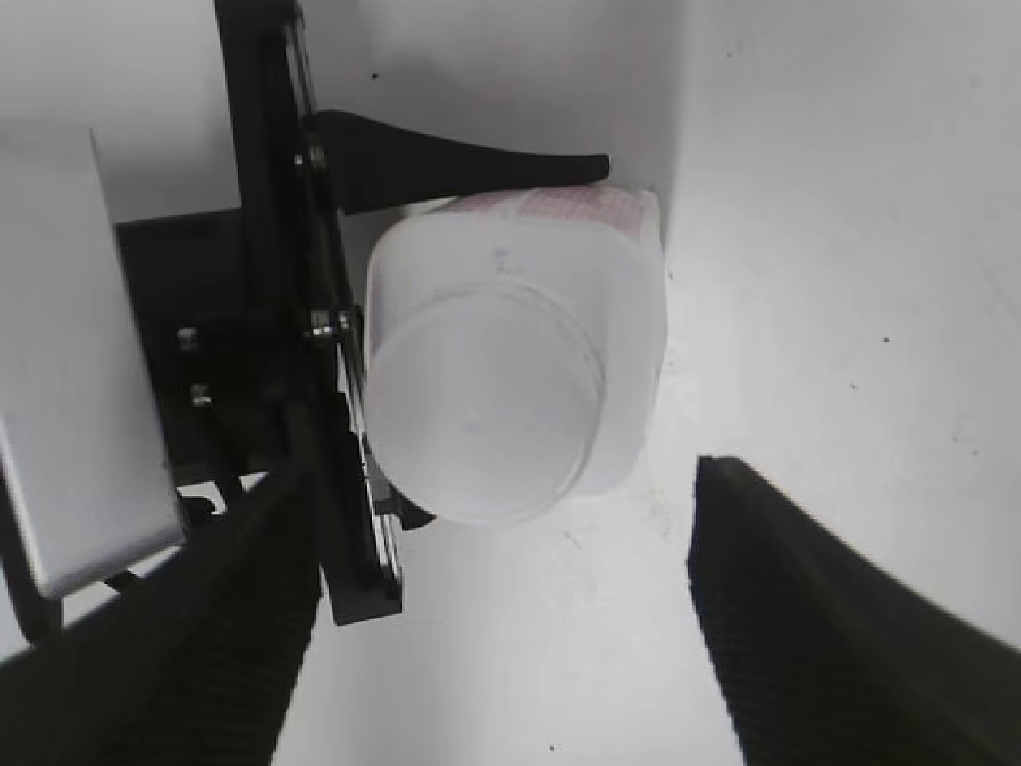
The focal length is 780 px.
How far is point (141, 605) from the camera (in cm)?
8.0
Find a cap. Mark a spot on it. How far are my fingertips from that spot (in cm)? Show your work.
Where the fingertips would meet: pixel (506, 517), depth ≈ 12.1 cm
Cap: pixel (487, 399), depth ≈ 12.2 cm
Forward = object depth - fingertip depth = 12.2 - 12.1 = 0.1 cm
Right of the fingertips ≈ -0.3 cm
Down from the fingertips ≈ -1.8 cm
Straight-line distance = sqrt(forward^2 + right^2 + down^2) = sqrt(0.1^2 + (-0.3)^2 + (-1.8)^2) = 1.8 cm
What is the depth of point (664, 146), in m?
0.223
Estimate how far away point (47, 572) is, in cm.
11.5
